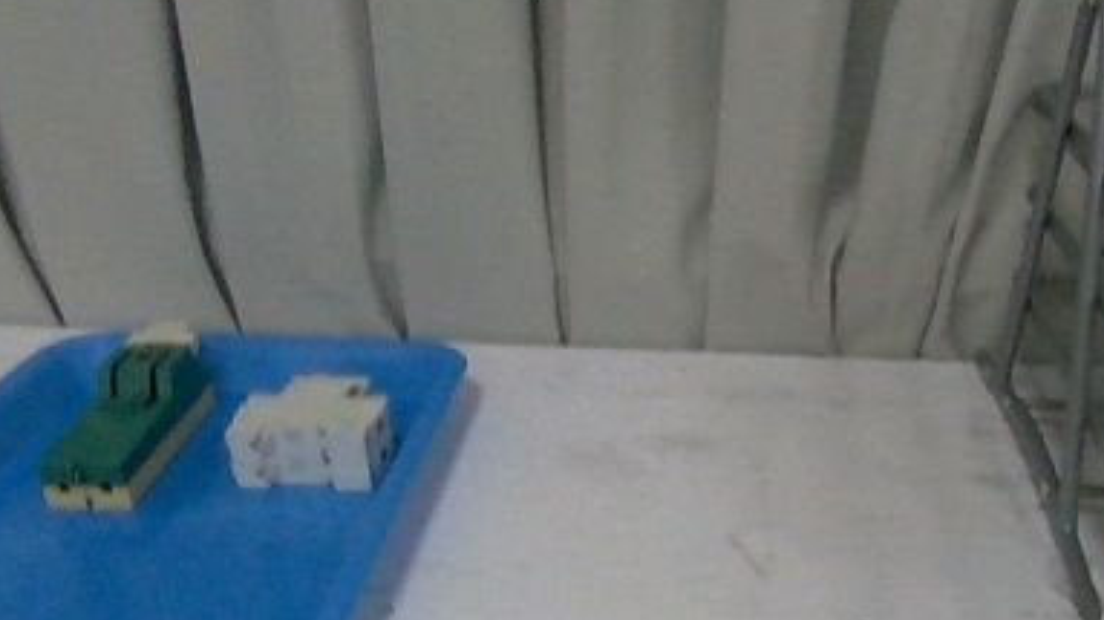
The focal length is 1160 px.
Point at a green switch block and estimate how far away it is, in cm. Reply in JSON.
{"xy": [128, 422], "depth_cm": 61.4}
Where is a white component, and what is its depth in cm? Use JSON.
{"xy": [312, 434], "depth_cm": 60.4}
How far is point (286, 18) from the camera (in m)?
0.649
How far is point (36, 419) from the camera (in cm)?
66.1
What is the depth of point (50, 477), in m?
0.583
